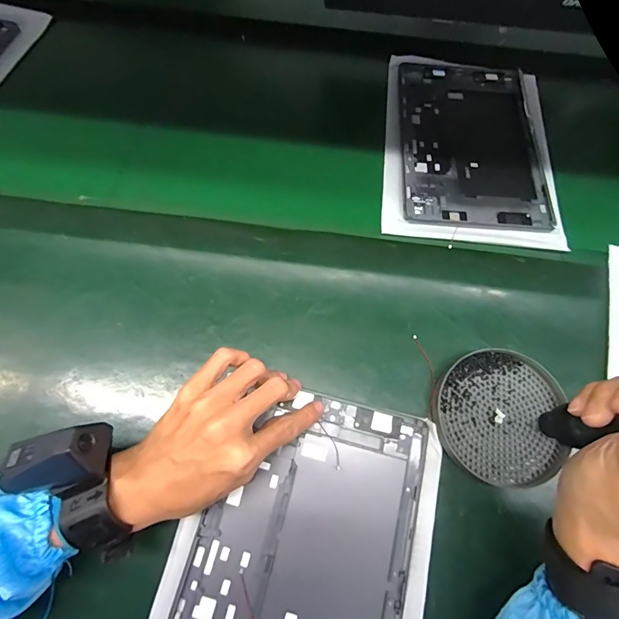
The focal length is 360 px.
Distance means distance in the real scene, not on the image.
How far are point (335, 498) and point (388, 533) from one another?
4.9 centimetres

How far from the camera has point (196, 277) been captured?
0.366 meters

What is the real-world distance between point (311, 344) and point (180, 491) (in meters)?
0.160

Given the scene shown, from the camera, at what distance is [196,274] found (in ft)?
1.205

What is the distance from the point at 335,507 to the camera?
0.300 m

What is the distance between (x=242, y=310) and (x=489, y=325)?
0.242 meters

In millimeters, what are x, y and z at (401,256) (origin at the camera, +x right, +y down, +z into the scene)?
(96, -55, 373)

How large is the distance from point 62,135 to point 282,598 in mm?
538

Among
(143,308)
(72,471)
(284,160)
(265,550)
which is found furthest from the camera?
(284,160)

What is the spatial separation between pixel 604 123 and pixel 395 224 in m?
0.416

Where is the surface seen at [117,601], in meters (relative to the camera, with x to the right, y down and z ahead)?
(-0.145, 0.221, 0.282)

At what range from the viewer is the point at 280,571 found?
0.286 meters

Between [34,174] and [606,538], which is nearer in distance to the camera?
[606,538]

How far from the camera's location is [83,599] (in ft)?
0.929

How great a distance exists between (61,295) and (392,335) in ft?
1.075

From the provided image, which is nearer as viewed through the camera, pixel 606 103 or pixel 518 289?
pixel 518 289

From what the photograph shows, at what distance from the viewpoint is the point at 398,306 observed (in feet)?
1.171

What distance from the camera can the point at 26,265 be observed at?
0.375 metres

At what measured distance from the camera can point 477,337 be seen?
0.347m

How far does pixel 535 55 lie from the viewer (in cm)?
50.3

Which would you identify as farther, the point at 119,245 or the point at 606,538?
the point at 119,245

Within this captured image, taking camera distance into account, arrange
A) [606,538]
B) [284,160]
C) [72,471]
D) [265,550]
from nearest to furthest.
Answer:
[606,538]
[72,471]
[265,550]
[284,160]

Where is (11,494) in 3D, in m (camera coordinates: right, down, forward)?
(-0.198, 0.123, 0.248)
